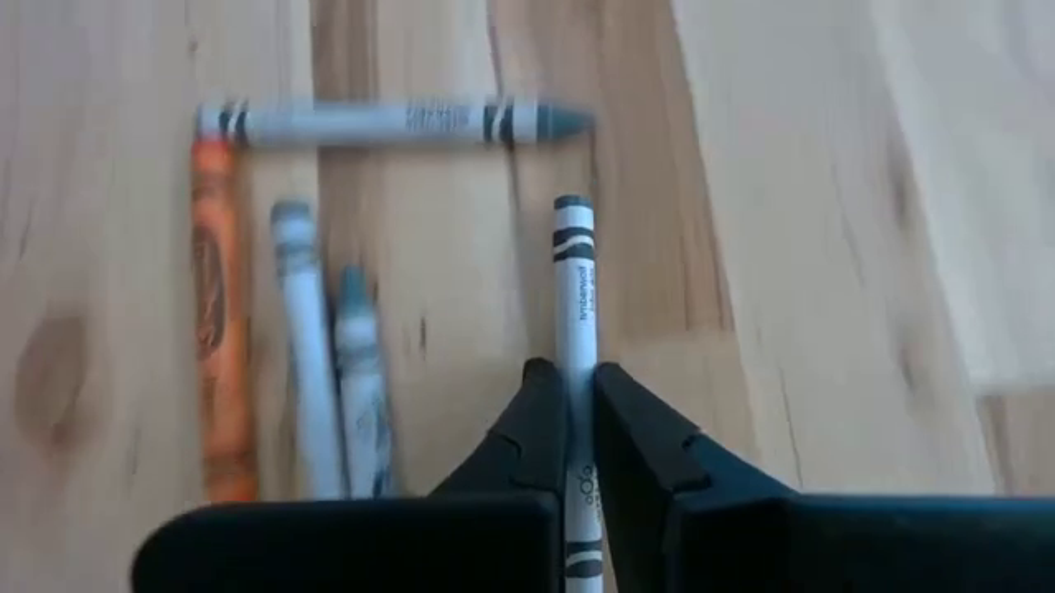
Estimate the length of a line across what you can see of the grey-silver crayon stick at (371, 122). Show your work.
Physical size ≈ 8.7 cm
Edge pixels: (198, 125), (592, 120)
Apparent size = sqrt((592 - 198)^2 + (125 - 120)^2) = 394 px
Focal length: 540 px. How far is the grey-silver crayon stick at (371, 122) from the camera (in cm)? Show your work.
Distance = focal length * physical size / apparent size = 540 * 8.7 / 394 = 11.9 cm
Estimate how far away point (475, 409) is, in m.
0.111
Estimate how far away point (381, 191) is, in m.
0.119
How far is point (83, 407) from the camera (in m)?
0.117
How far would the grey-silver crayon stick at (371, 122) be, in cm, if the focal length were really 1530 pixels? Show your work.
Distance = focal length * physical size / apparent size = 1530 * 8.7 / 394 = 33.8 cm
